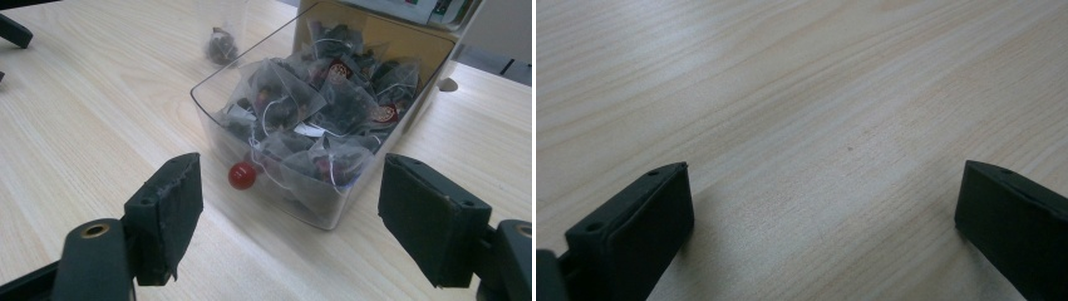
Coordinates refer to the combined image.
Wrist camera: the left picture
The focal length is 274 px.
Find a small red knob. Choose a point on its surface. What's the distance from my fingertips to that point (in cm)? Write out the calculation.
Where the fingertips would meet: pixel (286, 166), depth ≈ 11.2 cm
Small red knob: pixel (242, 176), depth ≈ 16.8 cm
Ahead = object depth − fingertip depth = 16.8 − 11.2 = 5.6 cm
Right of the fingertips ≈ -2.3 cm
Down from the fingertips ≈ 0.9 cm
Total distance = √(ahead² + right² + down²) = √(5.6² + (-2.3)² + 0.9²) = 6.1 cm
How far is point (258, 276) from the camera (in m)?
0.16
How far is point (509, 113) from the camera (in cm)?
29.9
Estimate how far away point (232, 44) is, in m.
0.31
